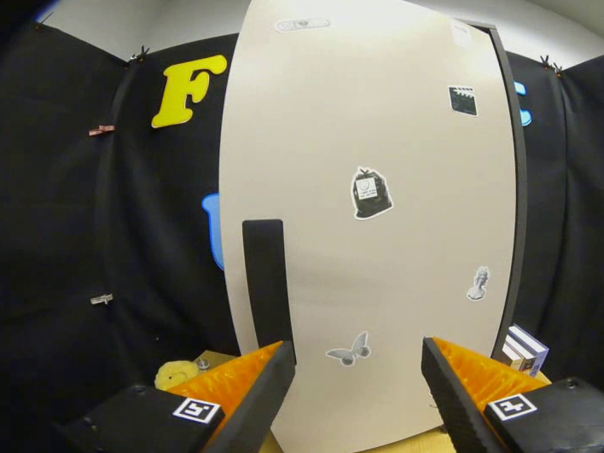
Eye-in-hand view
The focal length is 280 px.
Question: Could you work out the distance between the point at (173, 179) and the striped box @ (525, 348) (meters)? Round it. Number only.
Answer: 1.05

Question: Could you work out the distance between the point at (166, 337) and the point at (211, 225) (meters)? Round it. Number only.
Answer: 0.51

Question: Could you work out the distance between the point at (173, 121) and the point at (186, 373) (meters)? Round it. Number only.
Answer: 0.82

